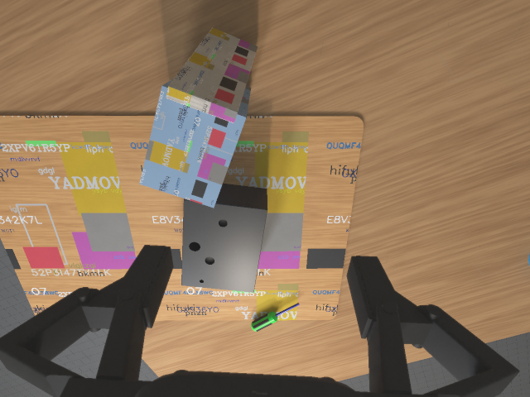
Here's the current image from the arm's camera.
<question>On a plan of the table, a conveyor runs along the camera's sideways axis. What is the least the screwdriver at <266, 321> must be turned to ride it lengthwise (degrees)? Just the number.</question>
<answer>36</answer>
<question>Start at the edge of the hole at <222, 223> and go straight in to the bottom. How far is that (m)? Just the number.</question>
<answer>0.004</answer>
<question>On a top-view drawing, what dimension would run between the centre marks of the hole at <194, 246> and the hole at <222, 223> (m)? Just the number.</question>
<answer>0.045</answer>
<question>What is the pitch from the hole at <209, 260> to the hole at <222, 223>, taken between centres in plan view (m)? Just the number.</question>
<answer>0.053</answer>
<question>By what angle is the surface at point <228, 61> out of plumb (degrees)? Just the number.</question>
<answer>14</answer>
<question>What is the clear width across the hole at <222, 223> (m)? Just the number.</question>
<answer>0.010</answer>
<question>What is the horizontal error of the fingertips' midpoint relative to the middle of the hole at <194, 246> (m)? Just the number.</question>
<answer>0.148</answer>
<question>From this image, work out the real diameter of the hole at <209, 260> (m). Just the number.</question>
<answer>0.011</answer>
